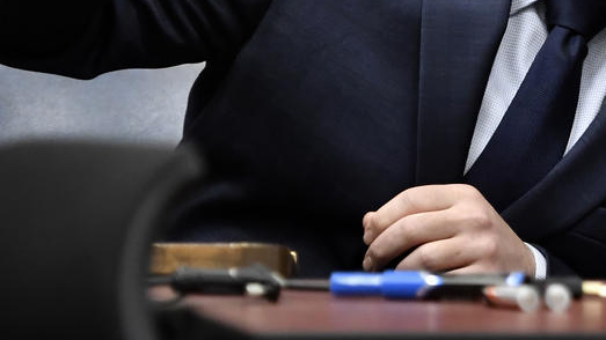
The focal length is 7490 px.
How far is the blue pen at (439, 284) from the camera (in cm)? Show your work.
Edges: (327, 285), (523, 284)
Real size parallel to the image plane ≈ 11.4 cm
Size in pixels = √((523 − 327)² + (285 − 284)²) = 196 px
Distance = focal length × real size / size in pixels = 7490 × 11.4 / 196 = 435.6 cm
